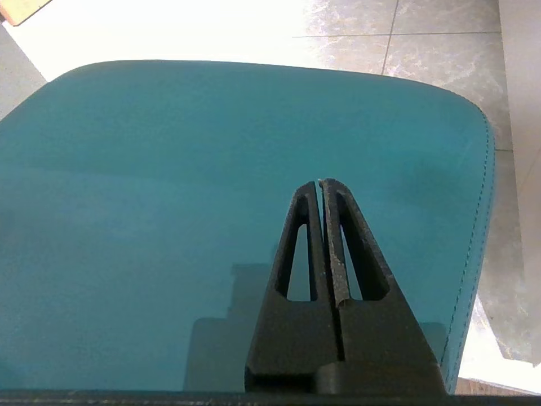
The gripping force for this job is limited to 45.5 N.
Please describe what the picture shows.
The picture shows a two-fingered gripper above a smooth teal padded surface with rounded corners and a stitched edge, with a tiled floor visible beyond it.
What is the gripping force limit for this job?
The gripping force limit for this job is 45.5 N.
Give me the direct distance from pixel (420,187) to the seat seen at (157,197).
Approximately 16.0 centimetres
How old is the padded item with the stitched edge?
The age of the padded item cannot be determined from the photo.
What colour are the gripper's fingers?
The gripper's fingers are black.
